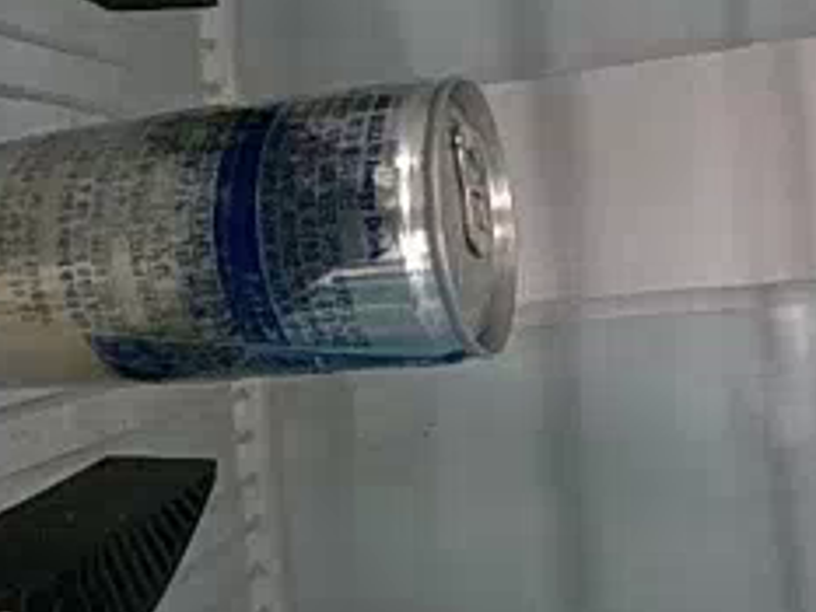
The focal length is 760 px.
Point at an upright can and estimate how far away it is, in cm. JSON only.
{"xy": [355, 236], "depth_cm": 11.9}
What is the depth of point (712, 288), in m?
0.271
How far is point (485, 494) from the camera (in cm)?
31.0
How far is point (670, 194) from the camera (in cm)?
27.1
